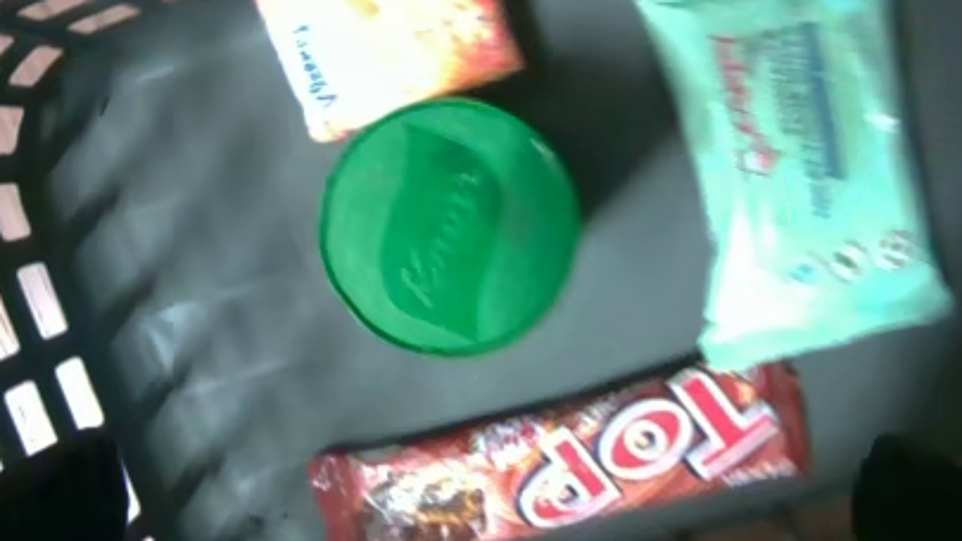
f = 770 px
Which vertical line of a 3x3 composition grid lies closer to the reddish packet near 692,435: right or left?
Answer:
right
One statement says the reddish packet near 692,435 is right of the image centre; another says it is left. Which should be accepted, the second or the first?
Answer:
the first
